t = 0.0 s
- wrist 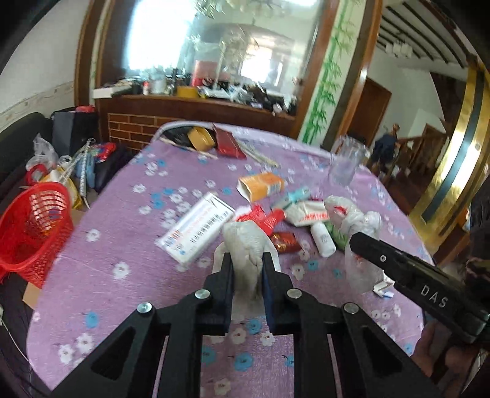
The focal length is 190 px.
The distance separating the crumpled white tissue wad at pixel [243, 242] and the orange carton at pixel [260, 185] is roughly 28 cm.
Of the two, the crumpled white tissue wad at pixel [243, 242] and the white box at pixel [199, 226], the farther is the white box.
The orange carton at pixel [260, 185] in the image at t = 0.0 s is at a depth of 38 cm.
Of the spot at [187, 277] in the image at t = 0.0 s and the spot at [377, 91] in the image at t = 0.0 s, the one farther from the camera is the spot at [377, 91] in the image at t = 0.0 s.
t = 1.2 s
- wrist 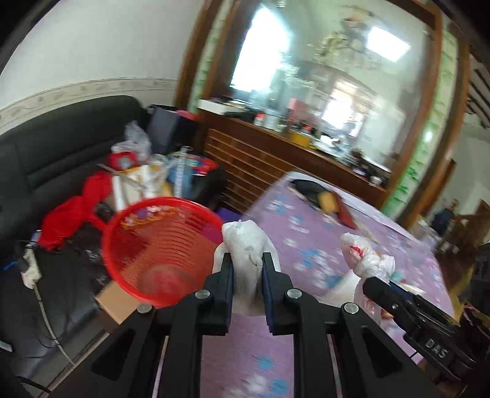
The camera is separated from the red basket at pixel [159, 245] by 38 cm.
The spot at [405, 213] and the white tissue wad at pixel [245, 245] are 126 cm apart.
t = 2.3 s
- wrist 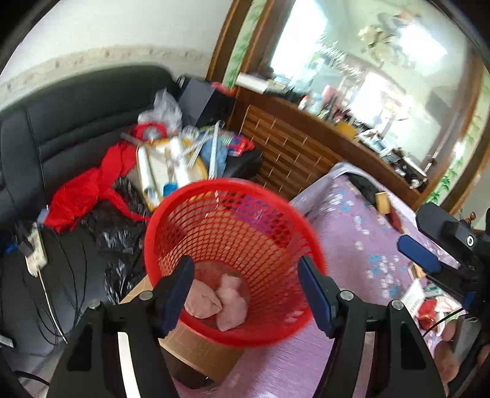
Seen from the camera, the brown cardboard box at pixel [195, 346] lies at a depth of 24 cm.
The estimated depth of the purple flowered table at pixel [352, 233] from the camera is 33 cm.
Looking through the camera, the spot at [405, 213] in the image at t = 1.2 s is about 86 cm away.
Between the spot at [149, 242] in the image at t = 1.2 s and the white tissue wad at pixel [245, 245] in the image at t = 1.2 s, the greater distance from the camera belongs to the spot at [149, 242] in the image at t = 1.2 s.
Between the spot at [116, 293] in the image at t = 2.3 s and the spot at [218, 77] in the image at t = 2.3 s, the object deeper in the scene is the spot at [218, 77] in the image at t = 2.3 s.
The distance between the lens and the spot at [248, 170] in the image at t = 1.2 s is 106 cm.
